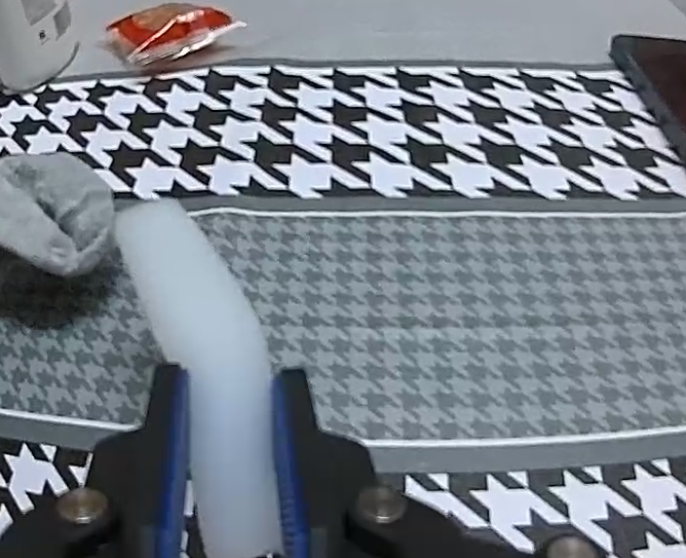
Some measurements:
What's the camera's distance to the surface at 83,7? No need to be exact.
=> 17 in
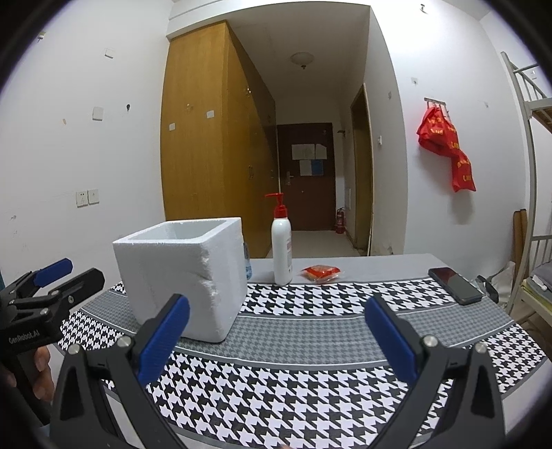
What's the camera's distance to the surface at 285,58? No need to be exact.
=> 78 in
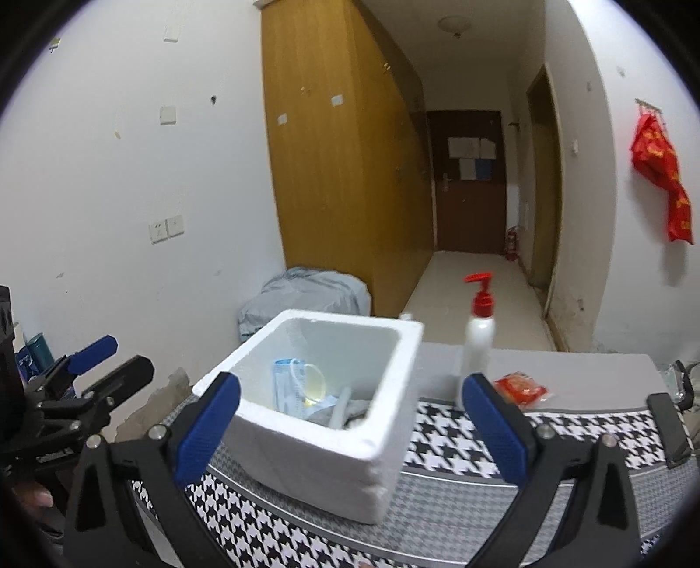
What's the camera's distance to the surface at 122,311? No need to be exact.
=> 30 in
